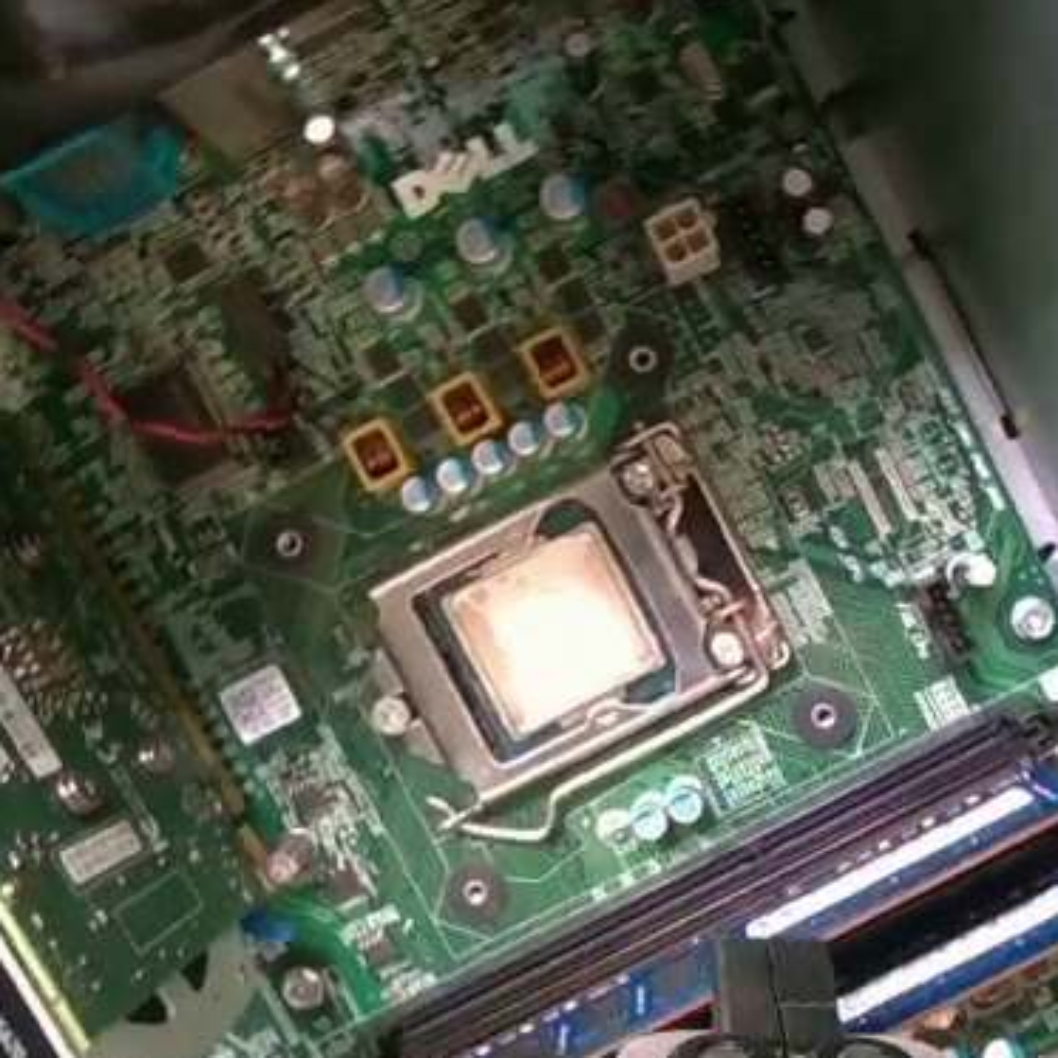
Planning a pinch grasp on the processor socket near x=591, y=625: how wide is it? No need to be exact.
Approximately 68 millimetres
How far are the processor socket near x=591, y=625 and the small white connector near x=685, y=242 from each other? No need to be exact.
Approximately 70 millimetres
